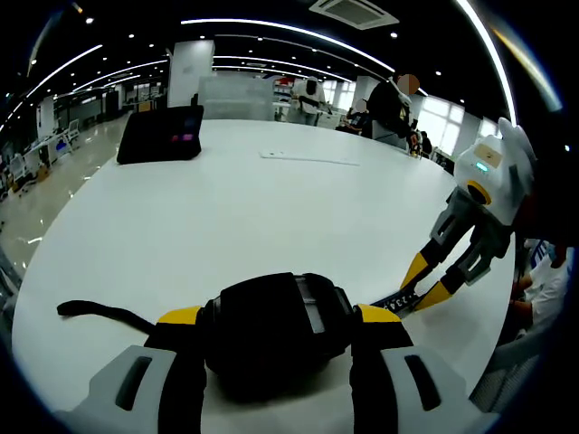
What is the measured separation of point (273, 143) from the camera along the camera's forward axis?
1.932ft

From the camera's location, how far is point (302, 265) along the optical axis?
0.675ft

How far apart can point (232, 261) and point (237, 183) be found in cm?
17.5

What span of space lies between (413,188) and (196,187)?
1.999 feet

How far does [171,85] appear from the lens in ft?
10.158

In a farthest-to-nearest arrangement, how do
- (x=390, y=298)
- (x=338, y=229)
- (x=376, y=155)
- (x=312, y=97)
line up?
(x=312, y=97) > (x=376, y=155) > (x=338, y=229) > (x=390, y=298)

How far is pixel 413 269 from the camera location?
0.583ft

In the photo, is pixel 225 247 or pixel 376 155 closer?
pixel 225 247

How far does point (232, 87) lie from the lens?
87.9 centimetres

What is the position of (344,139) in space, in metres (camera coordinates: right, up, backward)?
(0.304, 0.424, -0.903)

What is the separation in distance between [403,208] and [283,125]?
787 mm

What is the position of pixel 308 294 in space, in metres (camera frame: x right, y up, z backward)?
(0.010, -0.033, -0.081)

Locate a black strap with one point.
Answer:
(93,308)

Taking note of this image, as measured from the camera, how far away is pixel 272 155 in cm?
47.9

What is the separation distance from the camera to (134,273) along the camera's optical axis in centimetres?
14.9

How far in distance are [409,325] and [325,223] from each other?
182 millimetres

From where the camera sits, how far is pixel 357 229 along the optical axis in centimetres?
27.9

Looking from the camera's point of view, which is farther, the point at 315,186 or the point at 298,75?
the point at 298,75

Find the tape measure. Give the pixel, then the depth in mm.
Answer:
[271, 340], 68 mm
